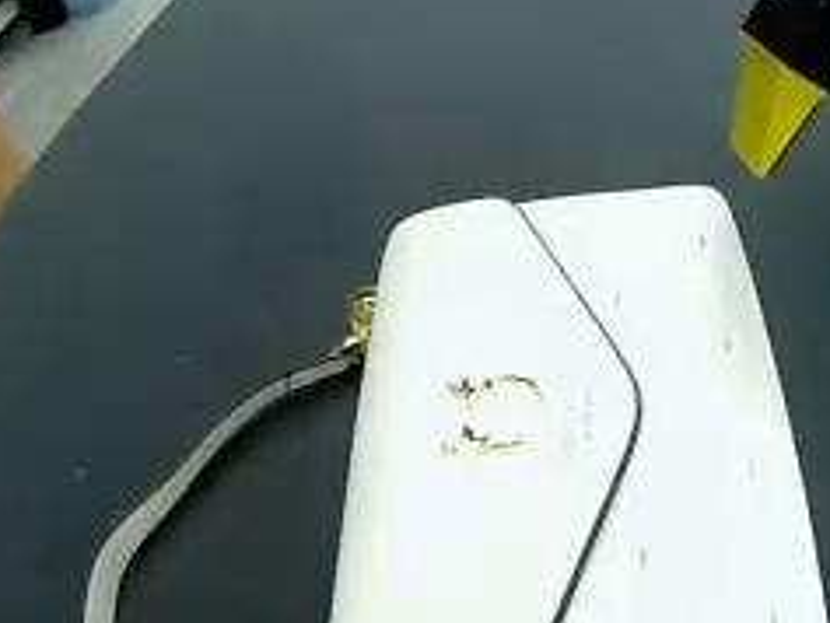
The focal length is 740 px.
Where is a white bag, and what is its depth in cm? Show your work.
Position in the image: (569, 470)
Edges: (348, 483), (800, 483)
Apparent span = 800 − 348 = 452 px
Real span ≈ 13.5 cm
Distance = focal length × real span / apparent span = 740 × 13.5 / 452 = 22.1 cm
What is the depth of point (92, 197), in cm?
42.7
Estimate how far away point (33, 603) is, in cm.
27.1
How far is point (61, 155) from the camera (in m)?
0.471
